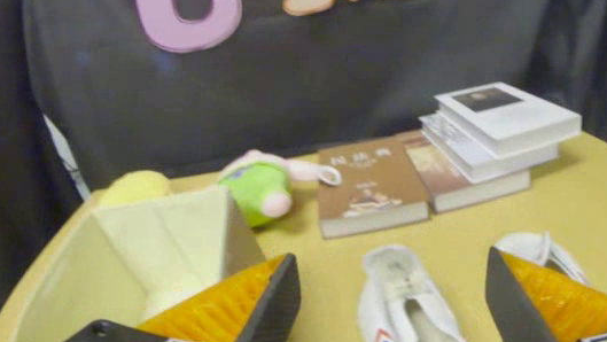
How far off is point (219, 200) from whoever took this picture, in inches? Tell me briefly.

Maybe 16.6 inches.

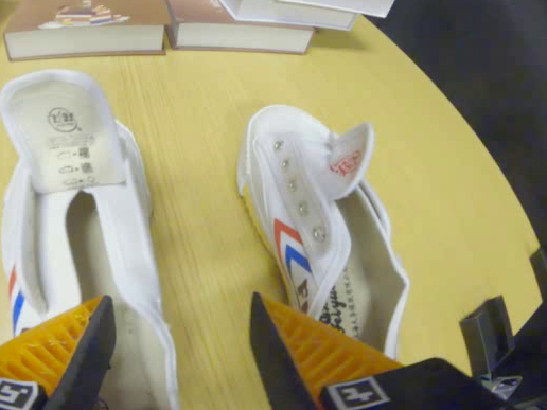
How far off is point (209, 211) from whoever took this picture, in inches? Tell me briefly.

Maybe 9.9 inches.

